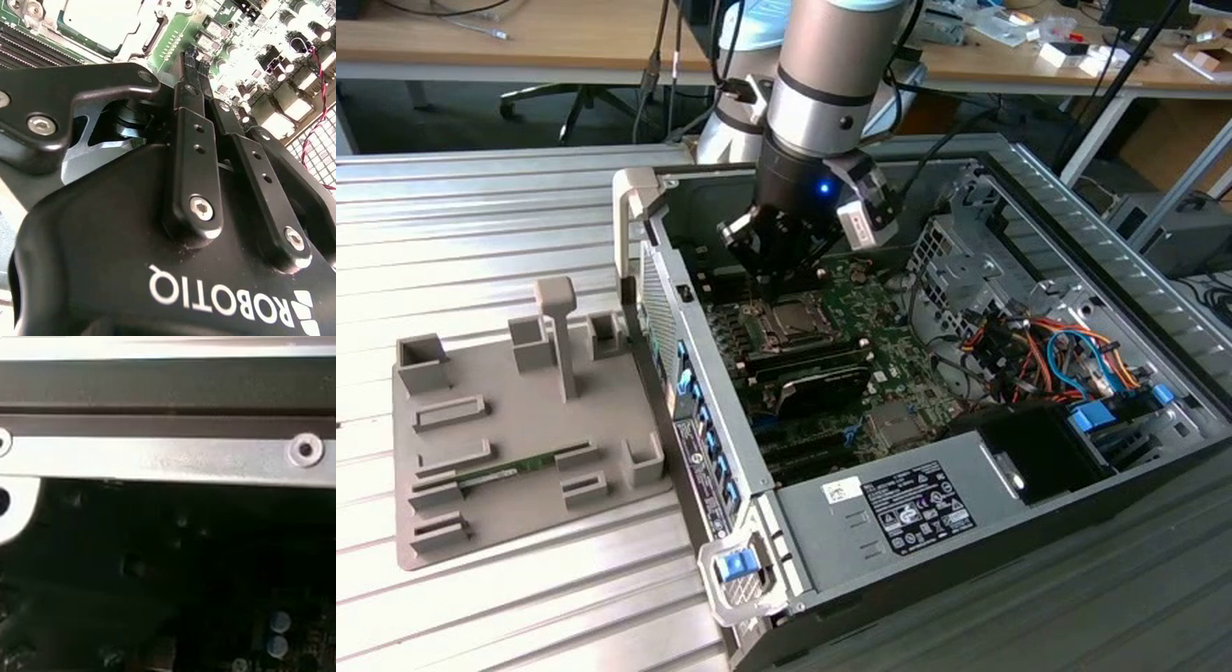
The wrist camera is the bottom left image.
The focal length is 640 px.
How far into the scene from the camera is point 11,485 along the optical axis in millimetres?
105

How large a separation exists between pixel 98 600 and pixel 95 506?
24 mm

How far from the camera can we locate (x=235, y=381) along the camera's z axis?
91 mm

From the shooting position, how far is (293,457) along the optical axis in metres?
0.086

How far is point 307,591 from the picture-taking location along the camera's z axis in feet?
0.693

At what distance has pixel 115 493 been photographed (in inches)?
5.73

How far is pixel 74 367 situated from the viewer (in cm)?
10.2

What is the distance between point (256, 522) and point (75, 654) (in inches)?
2.57

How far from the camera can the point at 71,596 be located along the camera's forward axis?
5.52 inches

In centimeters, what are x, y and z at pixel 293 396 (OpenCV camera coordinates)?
(1.7, -1.5, 8.7)

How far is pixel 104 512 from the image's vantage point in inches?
5.65

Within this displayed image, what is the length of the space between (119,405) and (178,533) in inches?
3.28

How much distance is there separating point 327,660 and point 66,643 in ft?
0.311

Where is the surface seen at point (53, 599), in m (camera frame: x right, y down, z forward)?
(-0.023, 0.020, 0.136)

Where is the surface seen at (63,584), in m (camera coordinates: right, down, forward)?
(-0.021, 0.017, 0.136)

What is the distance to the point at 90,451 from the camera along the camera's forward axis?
9.9cm
